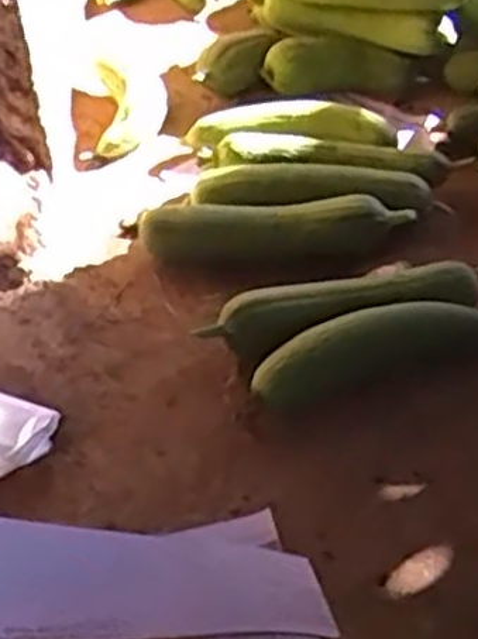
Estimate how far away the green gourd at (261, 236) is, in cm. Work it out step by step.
Edge pixels: (139, 235), (414, 222)
True size ≈ 24.7 cm
Size in pixels = √((414 - 139)² + (235 - 222)²) = 275 px
Focal length ≈ 960 px
Depth = focal length × true size / size in pixels = 960 × 24.7 / 275 = 86.2 cm
